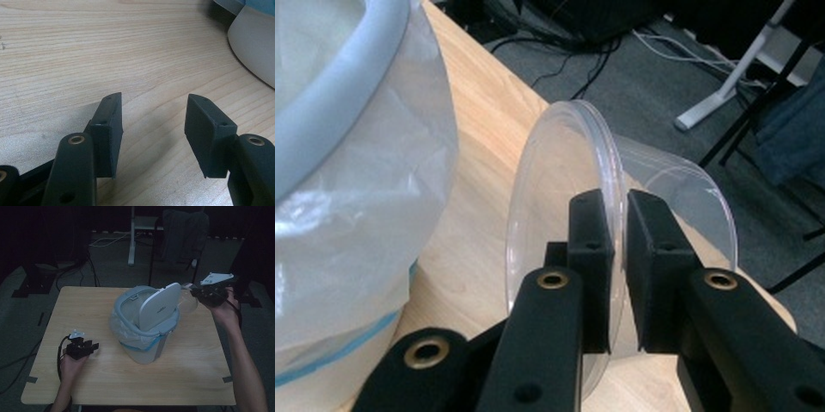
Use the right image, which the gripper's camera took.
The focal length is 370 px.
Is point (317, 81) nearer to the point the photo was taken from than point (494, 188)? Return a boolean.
true
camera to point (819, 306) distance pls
Looking through the camera, point (819, 306) is about 117.9 cm away.
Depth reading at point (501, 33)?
Point (501, 33) has a depth from the camera of 163.2 cm.
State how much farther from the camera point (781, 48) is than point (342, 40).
The camera's distance to point (781, 48) is greater than its distance to point (342, 40) by 121.4 cm.
